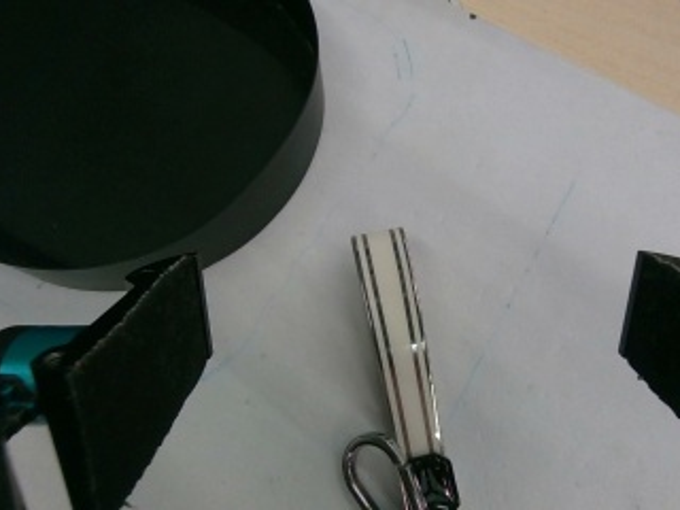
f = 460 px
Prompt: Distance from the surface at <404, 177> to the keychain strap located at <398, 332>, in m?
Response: It comes to 0.065 m.

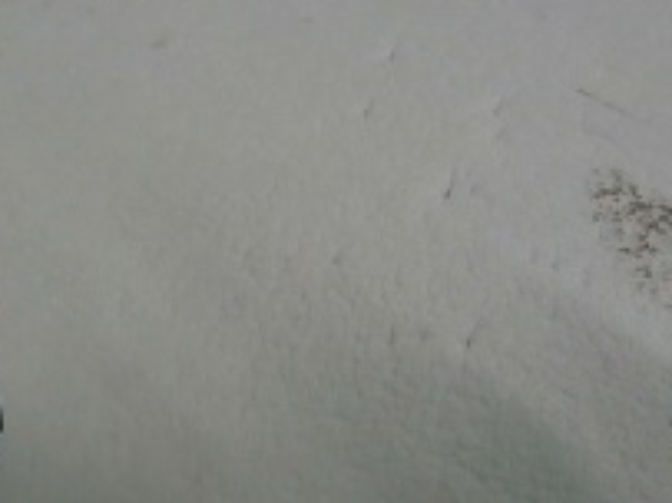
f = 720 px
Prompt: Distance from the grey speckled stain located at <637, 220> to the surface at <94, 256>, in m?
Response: It comes to 0.108 m.

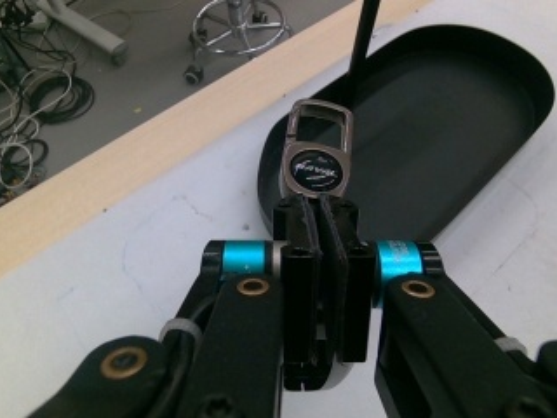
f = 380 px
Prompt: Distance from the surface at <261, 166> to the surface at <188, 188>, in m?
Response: It comes to 0.072 m.

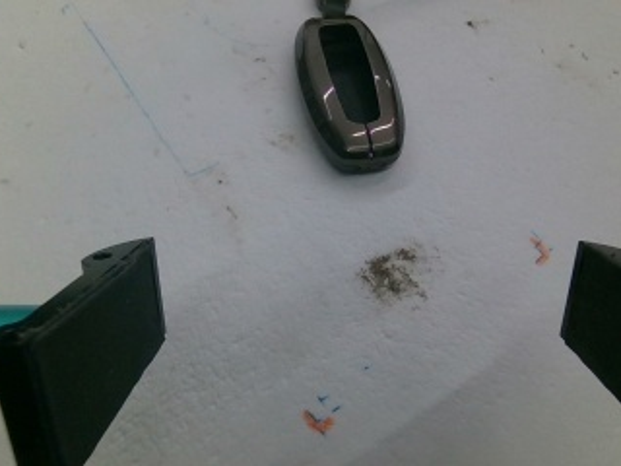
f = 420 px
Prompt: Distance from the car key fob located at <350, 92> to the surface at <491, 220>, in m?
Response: It comes to 0.076 m.

